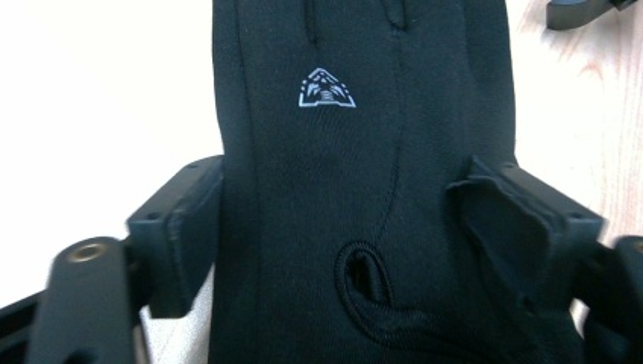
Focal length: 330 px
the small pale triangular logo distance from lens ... 0.10 m.
